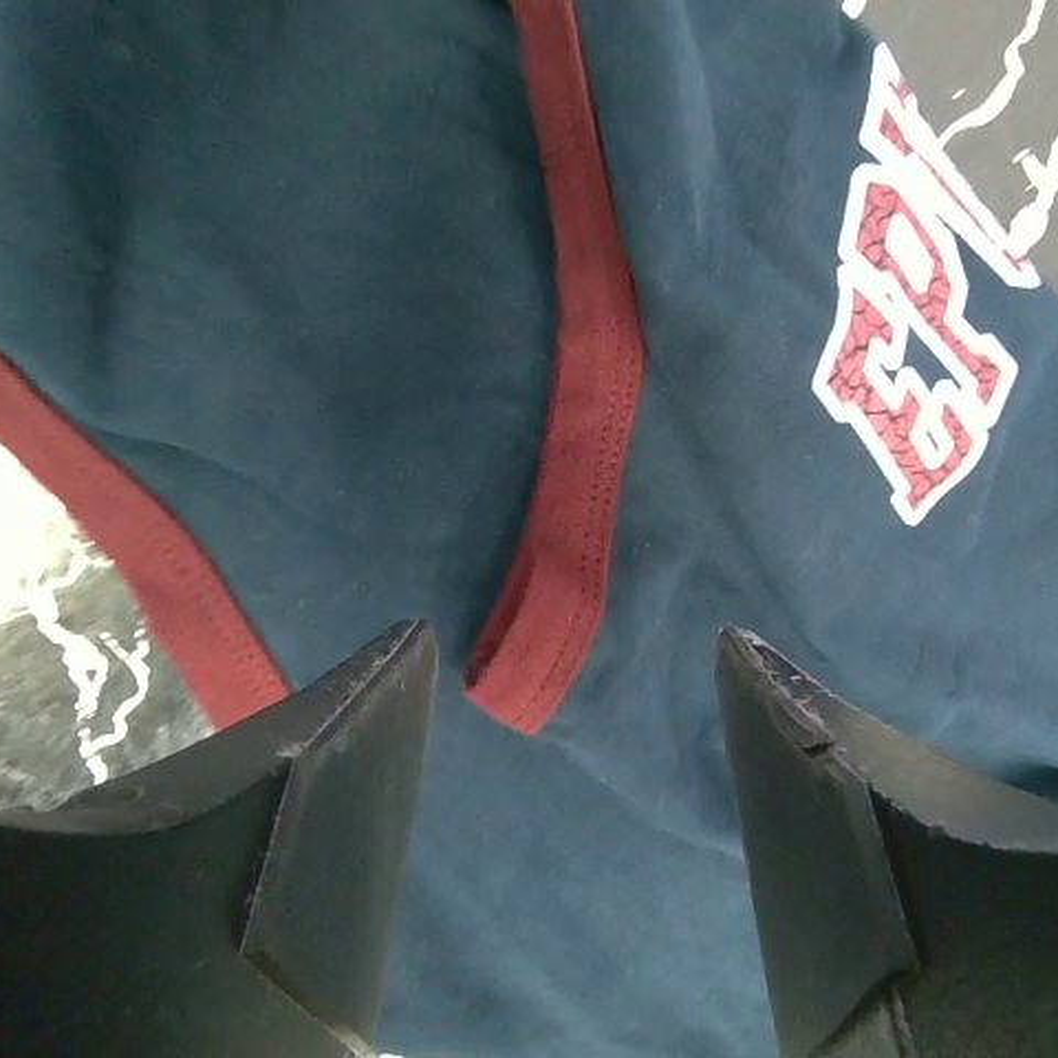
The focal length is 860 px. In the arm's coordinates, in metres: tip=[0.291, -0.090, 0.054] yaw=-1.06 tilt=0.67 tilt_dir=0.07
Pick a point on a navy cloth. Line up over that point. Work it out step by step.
Navy cloth: at (252, 230)
Where the gripper would land: (518, 581)
Gap right in the image ≈ -0.048 m
Gap up in the image ≈ 0.069 m
Image right, in the arm's axes = (cos(yaw), sin(yaw)) = (cos(-1.06), sin(-1.06)) = (0.489, -0.872)
Image up, in the arm's axes = (-sin(yaw), cos(yaw)) = (0.872, 0.489)
Move = gap right × image right + gap up × image up = -0.048 × (0.489, -0.872) + 0.069 × (0.872, 0.489) = (0.037, 0.076) m
New position = tip + move = (0.291, -0.090) + (0.037, 0.076) = (0.328, -0.014) m
Length of the move = √(0.037² + 0.076²) = 0.085 m
Lined up already (within 0.02 m)? 0.085 ≥ 0.02, so no
